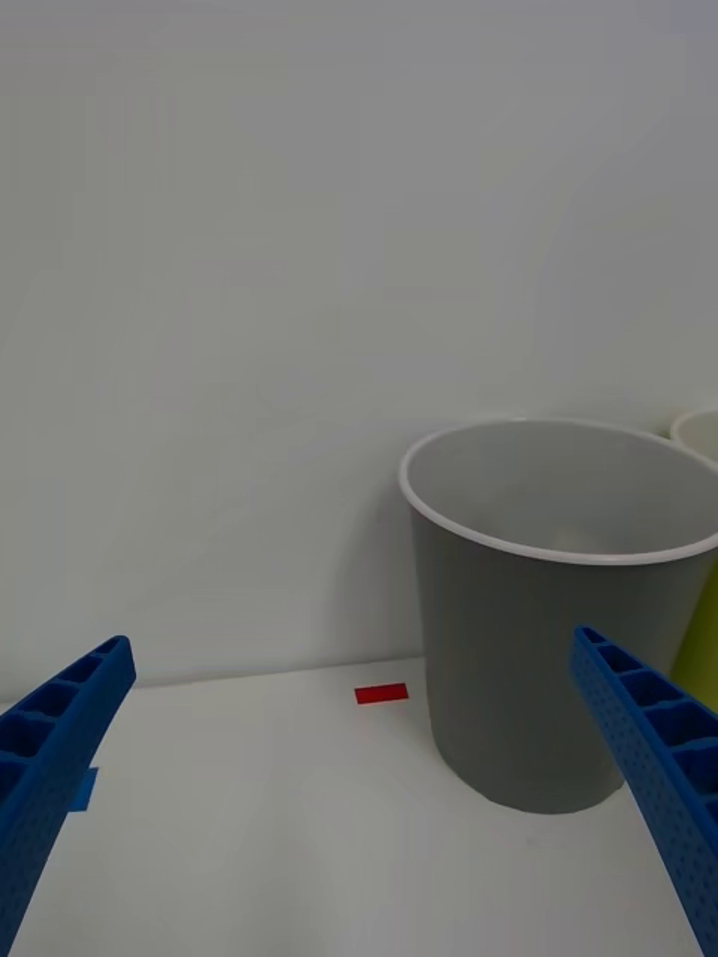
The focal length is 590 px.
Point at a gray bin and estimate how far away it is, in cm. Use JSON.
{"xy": [561, 628], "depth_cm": 32.2}
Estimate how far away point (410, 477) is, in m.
0.40
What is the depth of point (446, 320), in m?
0.43
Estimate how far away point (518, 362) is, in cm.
45.2
